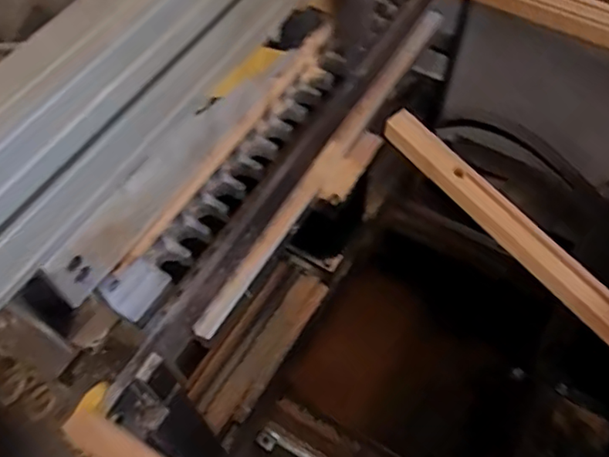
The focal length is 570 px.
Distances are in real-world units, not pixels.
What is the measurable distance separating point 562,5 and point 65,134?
2.312ft

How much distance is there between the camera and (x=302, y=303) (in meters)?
1.056

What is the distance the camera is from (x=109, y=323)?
568mm

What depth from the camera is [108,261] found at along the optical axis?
17.94 inches

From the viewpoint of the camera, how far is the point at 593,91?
6.321 feet

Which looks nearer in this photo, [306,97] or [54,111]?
[54,111]

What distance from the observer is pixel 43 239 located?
372 mm

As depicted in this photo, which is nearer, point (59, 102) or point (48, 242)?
point (59, 102)

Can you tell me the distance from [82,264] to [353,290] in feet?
5.159

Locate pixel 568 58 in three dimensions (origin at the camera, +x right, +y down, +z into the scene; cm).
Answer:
(91.0, -58.7, 195.4)

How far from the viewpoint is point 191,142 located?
481 mm

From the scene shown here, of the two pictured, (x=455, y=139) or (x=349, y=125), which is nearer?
(x=349, y=125)

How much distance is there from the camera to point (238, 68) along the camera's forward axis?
494 millimetres

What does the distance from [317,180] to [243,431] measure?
0.557 m

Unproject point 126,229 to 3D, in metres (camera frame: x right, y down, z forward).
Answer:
(-0.141, 0.001, 0.457)

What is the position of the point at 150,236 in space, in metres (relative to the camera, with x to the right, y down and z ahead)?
(-0.132, 0.007, 0.490)

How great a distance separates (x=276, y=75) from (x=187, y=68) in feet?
0.504

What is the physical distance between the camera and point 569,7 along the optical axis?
0.776 meters

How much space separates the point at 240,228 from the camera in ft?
1.912

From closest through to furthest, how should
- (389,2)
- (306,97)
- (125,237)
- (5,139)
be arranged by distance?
(5,139) → (125,237) → (306,97) → (389,2)

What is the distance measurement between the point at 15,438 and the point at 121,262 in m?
1.095

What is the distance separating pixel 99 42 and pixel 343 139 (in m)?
0.533

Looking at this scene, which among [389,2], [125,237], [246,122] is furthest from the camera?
[389,2]
